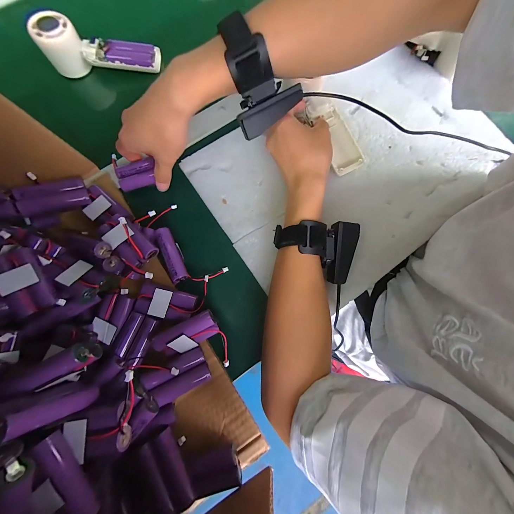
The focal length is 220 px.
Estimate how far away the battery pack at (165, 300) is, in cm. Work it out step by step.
Opposite edges: (138, 295), (191, 312)
Actual size ≈ 6.6 cm
Apparent size = √((191 - 138)² + (312 - 295)²) = 56 px
Depth = focal length × actual size / apparent size = 220 × 6.6 / 56 = 25.9 cm
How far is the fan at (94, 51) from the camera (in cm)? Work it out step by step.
Opposite edges: (26, 26), (160, 71)
Actual size ≈ 21.2 cm
Apparent size = √((160 - 26)² + (71 - 26)²) = 141 px
Depth = focal length × actual size / apparent size = 220 × 21.2 / 141 = 33.1 cm
